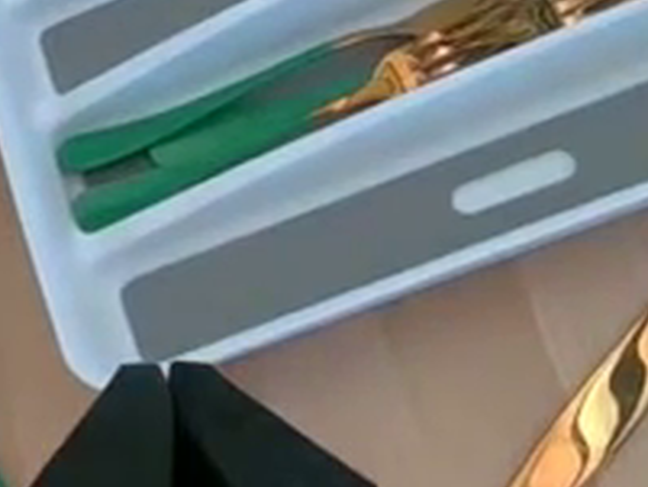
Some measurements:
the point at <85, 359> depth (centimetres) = 34.6
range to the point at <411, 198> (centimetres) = 39.7
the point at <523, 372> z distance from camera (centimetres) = 37.8
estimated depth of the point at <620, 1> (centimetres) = 40.9
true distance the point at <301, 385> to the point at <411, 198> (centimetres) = 7.9
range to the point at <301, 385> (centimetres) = 38.0
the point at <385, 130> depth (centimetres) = 38.2
